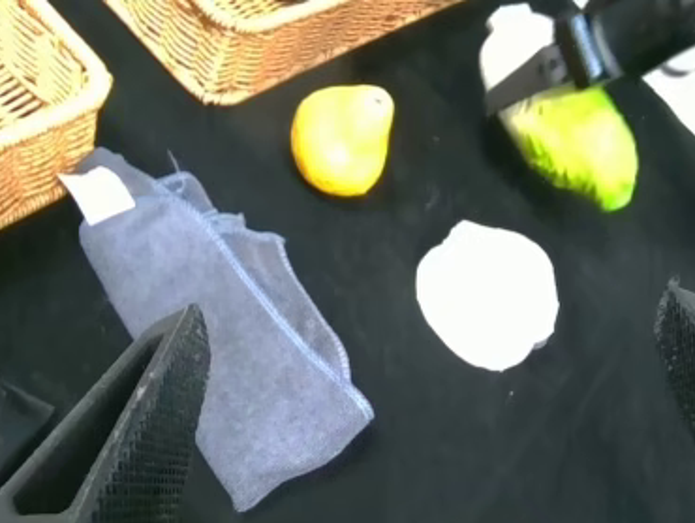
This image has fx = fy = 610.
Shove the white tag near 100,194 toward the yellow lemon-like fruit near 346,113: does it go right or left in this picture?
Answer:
Right.
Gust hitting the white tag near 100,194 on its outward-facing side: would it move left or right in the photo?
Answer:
Right.
